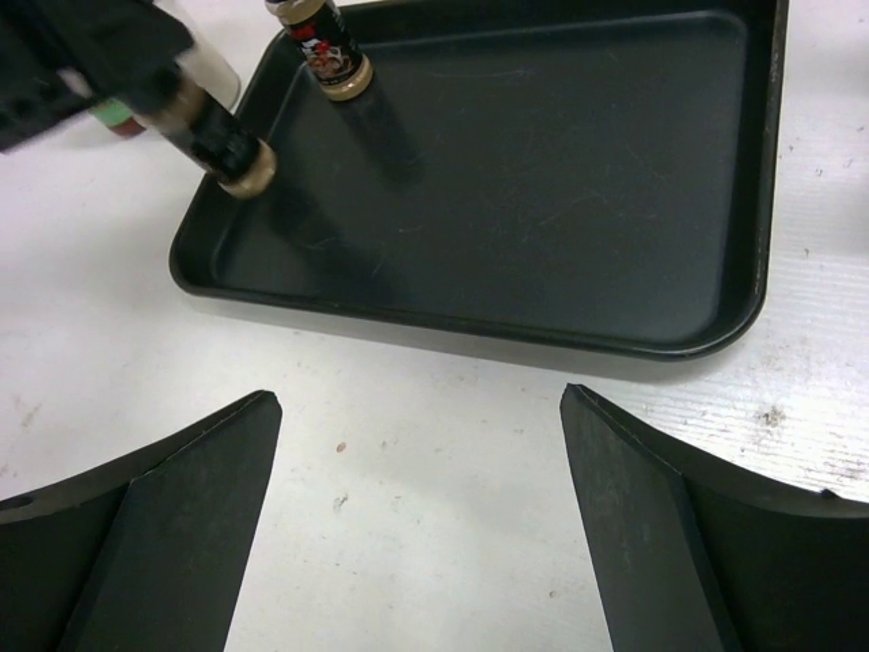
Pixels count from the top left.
How far is the black plastic tray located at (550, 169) from my fingertips? Measure in cm. Tell me briefly. I estimate 20.2 cm.
